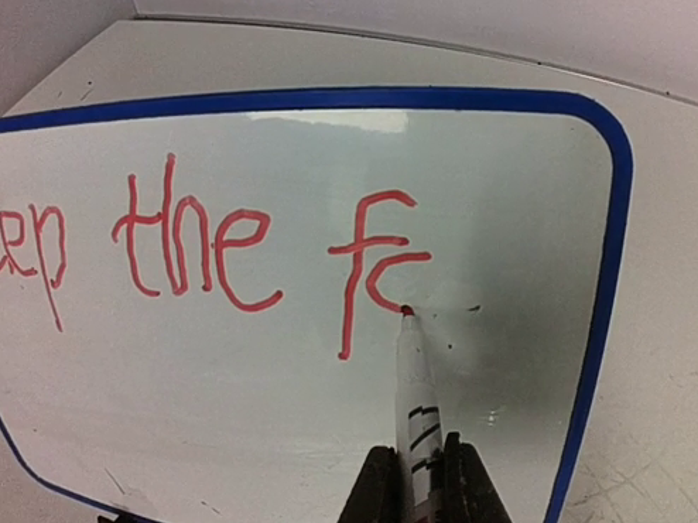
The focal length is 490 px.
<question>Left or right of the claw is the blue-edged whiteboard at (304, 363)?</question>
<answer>Easy: left.</answer>
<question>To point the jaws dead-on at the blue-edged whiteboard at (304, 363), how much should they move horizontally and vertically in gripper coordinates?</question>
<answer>Go 4.0 cm left and 2.1 cm down.</answer>
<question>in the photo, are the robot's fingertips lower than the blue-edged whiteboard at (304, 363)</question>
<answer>Yes.</answer>
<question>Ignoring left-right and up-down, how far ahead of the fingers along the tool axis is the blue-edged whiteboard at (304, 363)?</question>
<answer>Roughly 5.5 cm.</answer>
